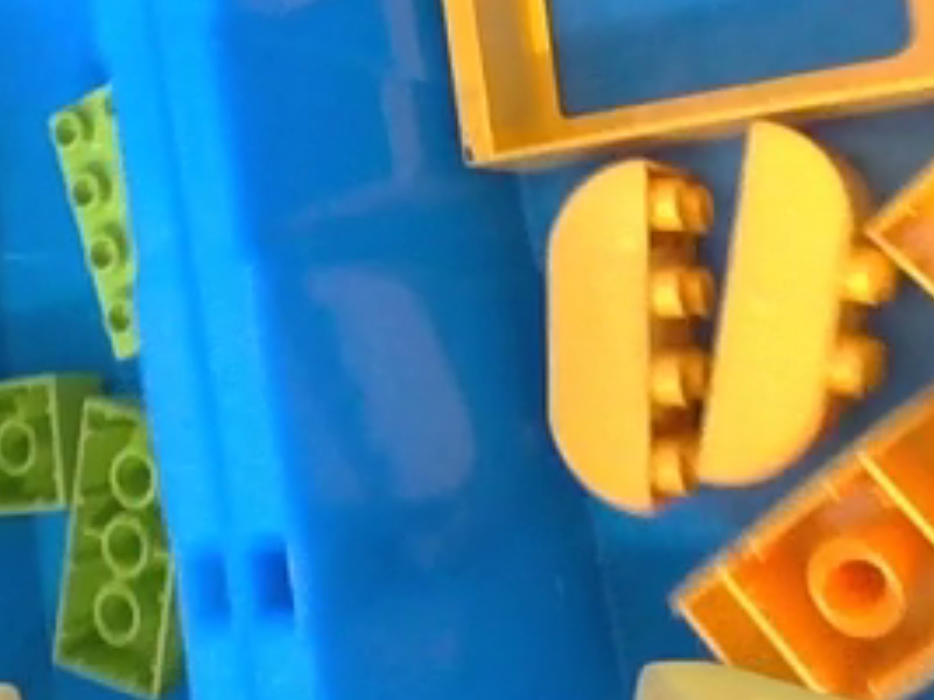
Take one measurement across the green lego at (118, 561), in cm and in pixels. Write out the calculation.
Physical span: about 6.5 cm
Edges: (118, 404), (118, 687)
Span in pixels = 687 - 404 = 283 px
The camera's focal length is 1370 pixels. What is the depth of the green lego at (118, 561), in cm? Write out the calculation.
Depth = focal length * physical span / span in pixels = 1370 * 6.5 / 283 = 31.5 cm
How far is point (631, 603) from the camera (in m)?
0.273
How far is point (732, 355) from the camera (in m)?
0.237
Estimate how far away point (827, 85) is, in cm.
25.8
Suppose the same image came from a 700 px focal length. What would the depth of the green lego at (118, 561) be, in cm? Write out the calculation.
Depth = focal length * physical span / span in pixels = 700 * 6.5 / 283 = 16.1 cm
